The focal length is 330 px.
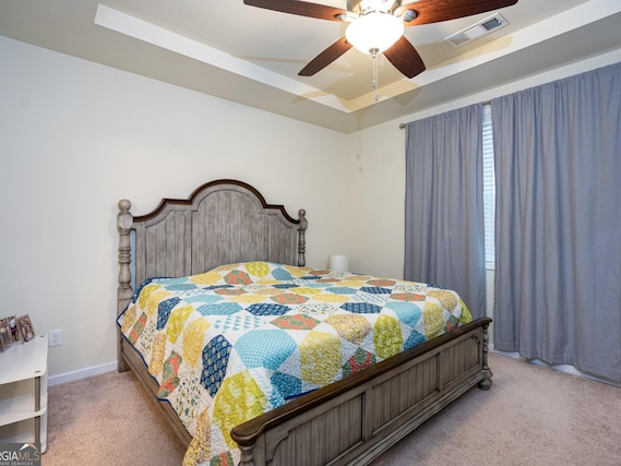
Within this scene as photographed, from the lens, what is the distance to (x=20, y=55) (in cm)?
241

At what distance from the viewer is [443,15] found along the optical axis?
170 centimetres

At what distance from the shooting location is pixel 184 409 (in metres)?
1.52

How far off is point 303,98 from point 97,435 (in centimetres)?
316

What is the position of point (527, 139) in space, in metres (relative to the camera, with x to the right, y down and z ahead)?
(1.88, -0.81, 2.79)

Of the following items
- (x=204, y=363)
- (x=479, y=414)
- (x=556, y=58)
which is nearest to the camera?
(x=204, y=363)

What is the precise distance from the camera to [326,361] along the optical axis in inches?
59.1

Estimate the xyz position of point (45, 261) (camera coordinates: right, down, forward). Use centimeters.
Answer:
(-196, 21, 250)

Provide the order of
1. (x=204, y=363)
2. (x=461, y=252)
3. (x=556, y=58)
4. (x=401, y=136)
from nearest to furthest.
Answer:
(x=204, y=363) < (x=556, y=58) < (x=461, y=252) < (x=401, y=136)

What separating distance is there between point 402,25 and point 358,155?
2.73 meters

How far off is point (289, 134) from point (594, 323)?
3378 millimetres

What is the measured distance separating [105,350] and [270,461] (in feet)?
7.20

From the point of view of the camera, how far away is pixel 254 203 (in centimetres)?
349

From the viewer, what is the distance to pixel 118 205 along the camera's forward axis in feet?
8.99

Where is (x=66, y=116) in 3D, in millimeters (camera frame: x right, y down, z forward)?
(-1862, -892, 2576)

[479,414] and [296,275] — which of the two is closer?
[479,414]

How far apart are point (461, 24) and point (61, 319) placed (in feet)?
12.2

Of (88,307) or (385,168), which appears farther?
(385,168)

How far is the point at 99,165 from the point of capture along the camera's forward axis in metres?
2.71

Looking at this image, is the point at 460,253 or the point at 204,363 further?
the point at 460,253

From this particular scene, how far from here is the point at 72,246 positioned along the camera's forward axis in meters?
2.61

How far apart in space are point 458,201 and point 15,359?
3611 millimetres

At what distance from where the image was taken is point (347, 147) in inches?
180
